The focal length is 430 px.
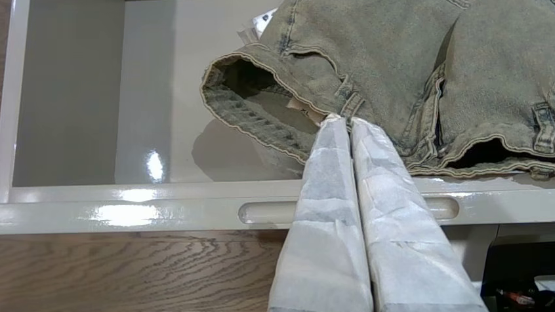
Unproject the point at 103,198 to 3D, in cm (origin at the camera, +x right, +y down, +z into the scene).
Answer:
(-12.4, 3.0, 31.5)

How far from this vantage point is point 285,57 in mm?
407

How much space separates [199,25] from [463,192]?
0.354 m

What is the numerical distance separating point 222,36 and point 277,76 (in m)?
0.204

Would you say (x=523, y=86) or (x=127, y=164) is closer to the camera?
(x=523, y=86)

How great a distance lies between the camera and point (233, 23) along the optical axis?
1.617ft

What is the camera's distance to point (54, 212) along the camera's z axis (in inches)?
12.39

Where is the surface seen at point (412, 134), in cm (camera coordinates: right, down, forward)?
(11.8, -1.9, 36.2)

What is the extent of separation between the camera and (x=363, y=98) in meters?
0.358

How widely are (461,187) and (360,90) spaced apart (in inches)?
5.01

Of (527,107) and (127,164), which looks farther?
(127,164)

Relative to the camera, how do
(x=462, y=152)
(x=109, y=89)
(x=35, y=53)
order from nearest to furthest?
1. (x=462, y=152)
2. (x=35, y=53)
3. (x=109, y=89)

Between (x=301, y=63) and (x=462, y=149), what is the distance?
0.558 ft

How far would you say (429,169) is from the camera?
0.296 m

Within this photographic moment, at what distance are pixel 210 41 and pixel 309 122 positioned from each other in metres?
0.206

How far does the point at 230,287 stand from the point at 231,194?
208 millimetres

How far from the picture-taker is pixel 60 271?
516mm

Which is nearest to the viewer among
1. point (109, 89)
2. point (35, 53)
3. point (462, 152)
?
point (462, 152)

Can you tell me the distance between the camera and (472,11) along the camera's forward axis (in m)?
0.399

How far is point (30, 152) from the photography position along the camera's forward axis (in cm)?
36.1

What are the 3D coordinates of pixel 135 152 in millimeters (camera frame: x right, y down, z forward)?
(-154, -4, 478)

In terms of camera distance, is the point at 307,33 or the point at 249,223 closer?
the point at 249,223

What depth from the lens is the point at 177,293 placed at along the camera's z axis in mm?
474
